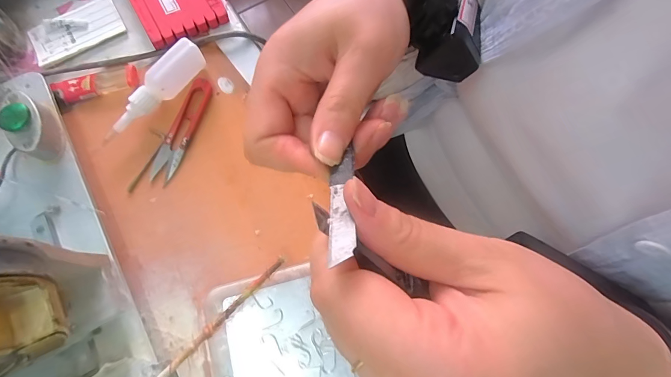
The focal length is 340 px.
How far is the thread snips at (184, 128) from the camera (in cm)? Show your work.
Edge pixels: (206, 77), (153, 181)
Physical size ≈ 10.5 cm
Size in pixels = √((206 - 153)² + (181 - 77)²) = 117 px
Distance = focal length · physical size / size in pixels = 340 · 10.5 / 117 = 30.5 cm
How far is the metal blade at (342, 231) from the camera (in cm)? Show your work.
Edge pixels: (343, 184), (341, 264)
Physical size ≈ 2.8 cm
Size in pixels = √((343 - 341)² + (264 - 184)²) = 80 px
Distance = focal length · physical size / size in pixels = 340 · 2.8 / 80 = 11.9 cm
